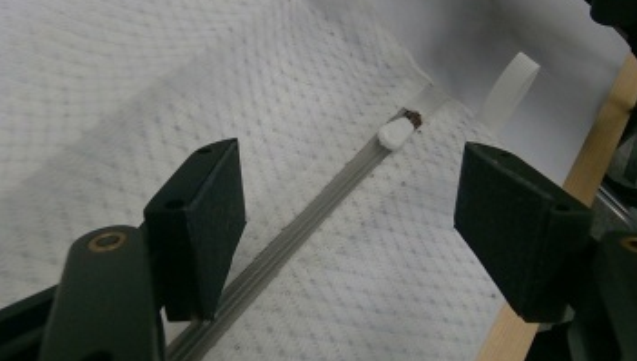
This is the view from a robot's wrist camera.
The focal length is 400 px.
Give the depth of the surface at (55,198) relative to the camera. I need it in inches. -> 5.0 inches
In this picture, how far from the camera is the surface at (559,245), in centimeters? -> 7.7 centimeters
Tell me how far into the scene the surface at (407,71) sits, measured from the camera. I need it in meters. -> 0.191 meters
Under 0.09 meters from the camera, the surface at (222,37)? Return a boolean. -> false
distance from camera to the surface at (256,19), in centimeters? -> 17.5 centimeters
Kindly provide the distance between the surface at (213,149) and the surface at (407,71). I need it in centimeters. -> 12.1 centimeters
